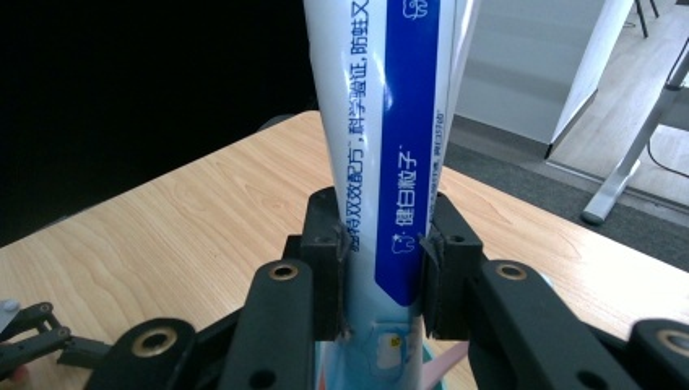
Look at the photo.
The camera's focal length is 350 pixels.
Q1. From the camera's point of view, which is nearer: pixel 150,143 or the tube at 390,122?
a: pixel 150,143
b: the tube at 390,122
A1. b

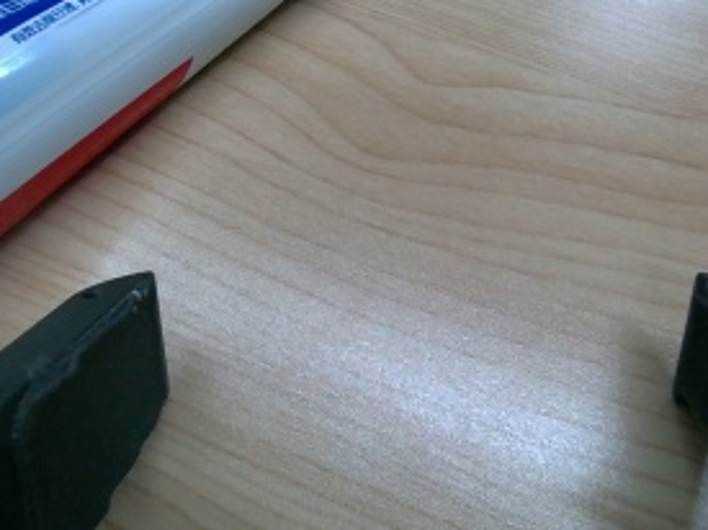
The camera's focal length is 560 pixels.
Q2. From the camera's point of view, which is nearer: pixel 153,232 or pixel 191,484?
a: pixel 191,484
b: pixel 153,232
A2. a

